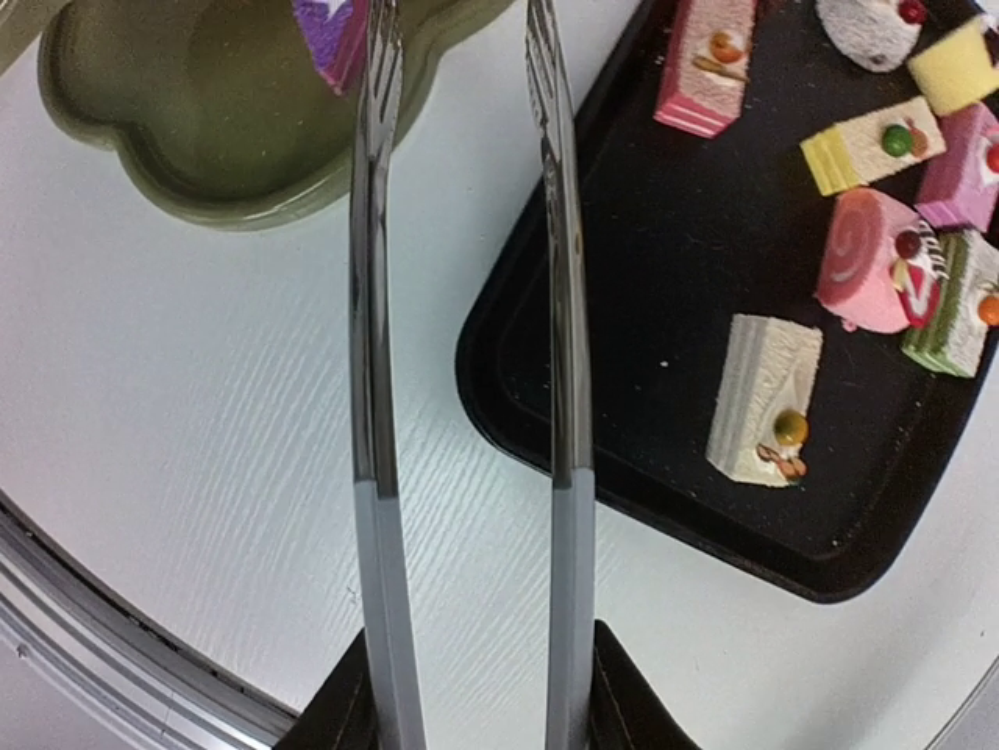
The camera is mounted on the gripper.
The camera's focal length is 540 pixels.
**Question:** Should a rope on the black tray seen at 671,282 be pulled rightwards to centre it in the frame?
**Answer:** no

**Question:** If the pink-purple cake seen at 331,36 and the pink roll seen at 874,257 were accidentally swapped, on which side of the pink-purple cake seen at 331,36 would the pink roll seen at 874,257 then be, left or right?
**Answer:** left

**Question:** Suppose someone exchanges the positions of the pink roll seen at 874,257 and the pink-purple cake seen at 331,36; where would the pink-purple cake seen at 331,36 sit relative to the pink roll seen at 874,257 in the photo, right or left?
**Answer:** right

